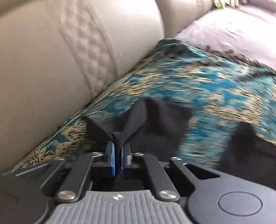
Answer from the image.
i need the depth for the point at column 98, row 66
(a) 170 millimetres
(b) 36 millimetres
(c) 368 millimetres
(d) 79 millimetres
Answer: c
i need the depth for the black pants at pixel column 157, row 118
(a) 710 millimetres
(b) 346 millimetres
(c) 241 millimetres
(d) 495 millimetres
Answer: c
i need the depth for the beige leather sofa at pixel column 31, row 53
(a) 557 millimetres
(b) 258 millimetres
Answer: b
